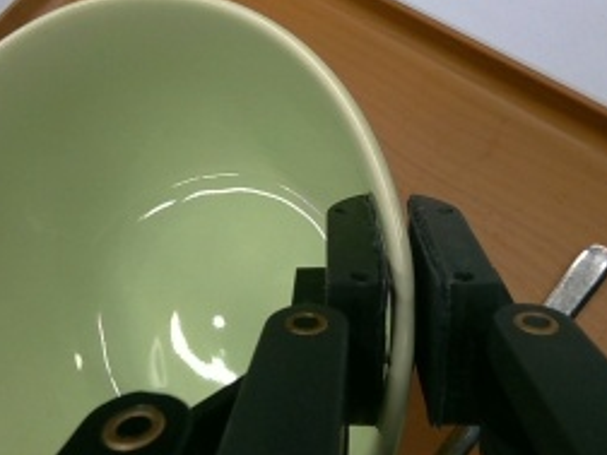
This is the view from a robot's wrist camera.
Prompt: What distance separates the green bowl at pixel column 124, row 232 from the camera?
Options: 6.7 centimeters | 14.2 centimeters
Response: 14.2 centimeters

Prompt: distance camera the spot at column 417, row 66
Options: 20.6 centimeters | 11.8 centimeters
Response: 20.6 centimeters

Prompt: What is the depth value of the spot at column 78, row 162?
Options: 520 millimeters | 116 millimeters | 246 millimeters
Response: 116 millimeters

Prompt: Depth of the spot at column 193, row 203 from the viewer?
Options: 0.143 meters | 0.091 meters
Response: 0.143 meters

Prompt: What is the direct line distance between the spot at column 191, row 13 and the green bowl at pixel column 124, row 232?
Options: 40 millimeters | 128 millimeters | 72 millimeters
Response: 72 millimeters

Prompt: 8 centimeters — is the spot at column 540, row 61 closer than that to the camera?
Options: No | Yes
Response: No

